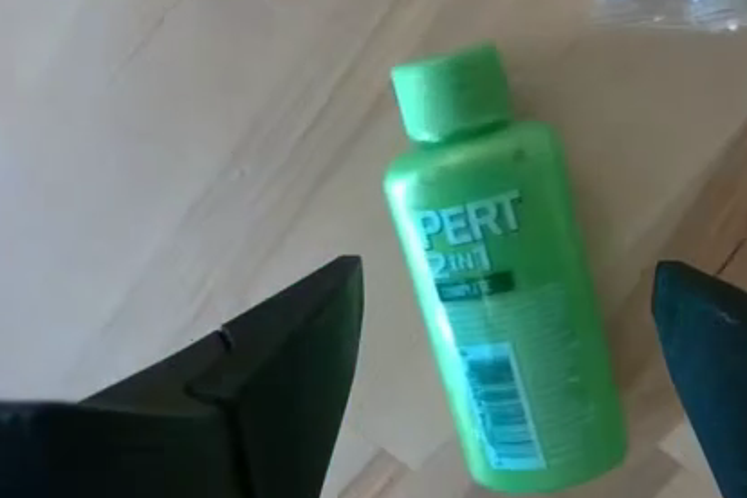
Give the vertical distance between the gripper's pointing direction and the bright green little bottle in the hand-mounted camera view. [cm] down 0.2 cm
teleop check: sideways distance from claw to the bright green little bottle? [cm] left 0.2 cm
